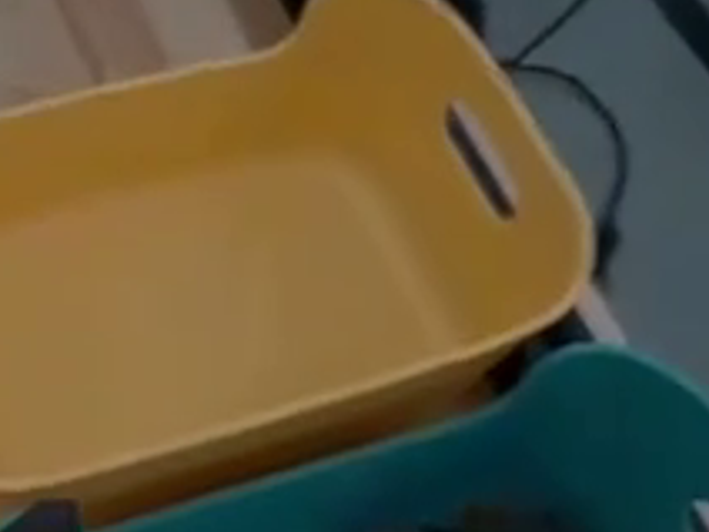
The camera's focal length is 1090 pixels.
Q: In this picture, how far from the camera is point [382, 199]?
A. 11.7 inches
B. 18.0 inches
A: A. 11.7 inches
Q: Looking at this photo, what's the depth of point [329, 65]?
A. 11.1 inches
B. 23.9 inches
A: A. 11.1 inches
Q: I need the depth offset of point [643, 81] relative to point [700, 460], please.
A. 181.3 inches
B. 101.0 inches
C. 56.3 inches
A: C. 56.3 inches
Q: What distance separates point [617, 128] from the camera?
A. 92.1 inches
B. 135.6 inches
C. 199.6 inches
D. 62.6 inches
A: D. 62.6 inches
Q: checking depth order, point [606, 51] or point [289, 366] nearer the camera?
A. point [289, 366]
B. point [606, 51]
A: A. point [289, 366]
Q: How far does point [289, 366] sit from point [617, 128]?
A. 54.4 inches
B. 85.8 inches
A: A. 54.4 inches
